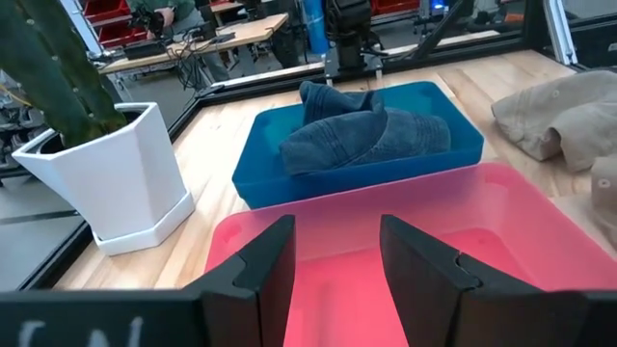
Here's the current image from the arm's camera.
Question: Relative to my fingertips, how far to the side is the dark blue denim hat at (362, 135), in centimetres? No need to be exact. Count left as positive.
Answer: -4

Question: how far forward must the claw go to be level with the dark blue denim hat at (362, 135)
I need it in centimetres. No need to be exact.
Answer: 22

